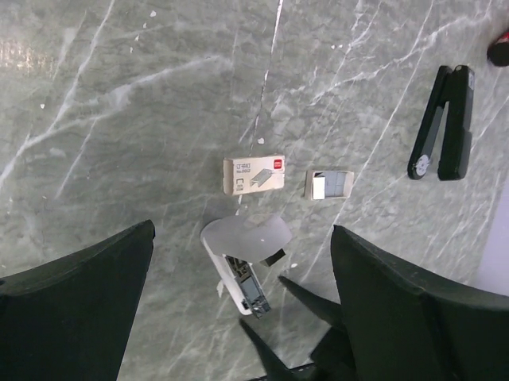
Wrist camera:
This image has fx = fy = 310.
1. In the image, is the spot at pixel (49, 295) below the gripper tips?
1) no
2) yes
2
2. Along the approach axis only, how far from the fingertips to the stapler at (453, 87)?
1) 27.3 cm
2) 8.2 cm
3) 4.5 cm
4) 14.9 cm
1
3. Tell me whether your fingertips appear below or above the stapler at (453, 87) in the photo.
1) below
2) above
1
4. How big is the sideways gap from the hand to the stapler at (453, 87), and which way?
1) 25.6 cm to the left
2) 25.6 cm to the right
2
